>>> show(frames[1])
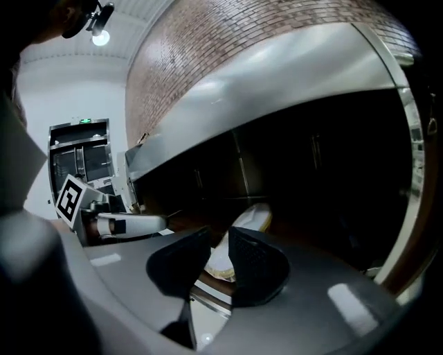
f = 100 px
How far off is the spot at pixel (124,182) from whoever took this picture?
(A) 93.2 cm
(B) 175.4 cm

(B)

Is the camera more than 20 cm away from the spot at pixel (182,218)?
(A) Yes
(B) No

(A)

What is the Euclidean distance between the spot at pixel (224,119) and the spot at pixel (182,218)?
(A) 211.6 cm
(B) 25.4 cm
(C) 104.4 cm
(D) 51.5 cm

(D)

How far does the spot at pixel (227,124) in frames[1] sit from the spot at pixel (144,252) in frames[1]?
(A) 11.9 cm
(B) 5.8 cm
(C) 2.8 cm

(A)

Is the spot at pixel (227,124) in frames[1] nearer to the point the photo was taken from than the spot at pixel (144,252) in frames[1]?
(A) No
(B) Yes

(A)

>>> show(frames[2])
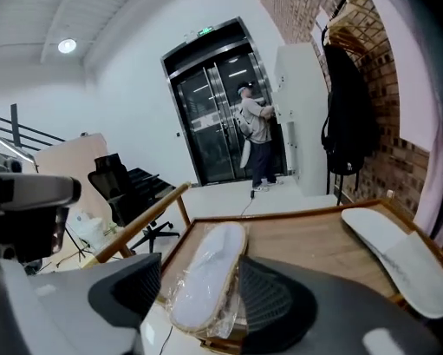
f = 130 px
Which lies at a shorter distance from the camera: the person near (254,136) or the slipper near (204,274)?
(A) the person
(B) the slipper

(B)

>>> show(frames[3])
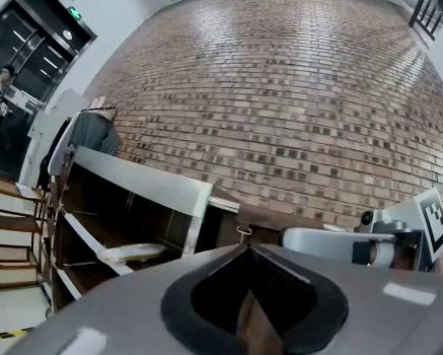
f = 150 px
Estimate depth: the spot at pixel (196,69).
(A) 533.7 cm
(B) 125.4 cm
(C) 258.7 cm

(B)

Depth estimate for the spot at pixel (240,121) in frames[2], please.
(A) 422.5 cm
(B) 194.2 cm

(B)

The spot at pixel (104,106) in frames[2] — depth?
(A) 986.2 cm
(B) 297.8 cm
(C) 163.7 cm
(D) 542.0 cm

(B)

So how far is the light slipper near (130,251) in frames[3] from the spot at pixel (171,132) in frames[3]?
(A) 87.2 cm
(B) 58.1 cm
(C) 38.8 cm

(A)

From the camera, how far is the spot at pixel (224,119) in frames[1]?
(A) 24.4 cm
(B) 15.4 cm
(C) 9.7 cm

(C)

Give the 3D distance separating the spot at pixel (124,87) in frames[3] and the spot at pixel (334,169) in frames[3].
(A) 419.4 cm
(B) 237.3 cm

(B)

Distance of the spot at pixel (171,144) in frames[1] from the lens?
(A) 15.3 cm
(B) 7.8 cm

(A)

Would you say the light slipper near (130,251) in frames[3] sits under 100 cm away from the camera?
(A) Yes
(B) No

(A)

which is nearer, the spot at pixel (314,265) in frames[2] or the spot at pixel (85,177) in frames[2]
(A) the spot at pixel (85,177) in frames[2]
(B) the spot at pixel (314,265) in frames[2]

(B)

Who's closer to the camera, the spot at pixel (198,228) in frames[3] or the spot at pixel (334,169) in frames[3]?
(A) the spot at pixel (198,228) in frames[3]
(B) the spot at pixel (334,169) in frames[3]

(A)

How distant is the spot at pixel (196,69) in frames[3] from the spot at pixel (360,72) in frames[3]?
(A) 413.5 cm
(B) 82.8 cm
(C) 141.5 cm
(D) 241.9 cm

(C)

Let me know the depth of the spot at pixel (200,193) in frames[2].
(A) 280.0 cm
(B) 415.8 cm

(A)

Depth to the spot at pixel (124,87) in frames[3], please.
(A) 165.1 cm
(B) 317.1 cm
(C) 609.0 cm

(A)

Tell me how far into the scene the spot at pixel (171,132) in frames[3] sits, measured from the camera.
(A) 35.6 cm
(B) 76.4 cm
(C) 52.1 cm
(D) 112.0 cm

(D)

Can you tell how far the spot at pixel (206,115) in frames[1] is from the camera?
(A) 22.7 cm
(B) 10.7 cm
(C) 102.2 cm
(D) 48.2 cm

(B)

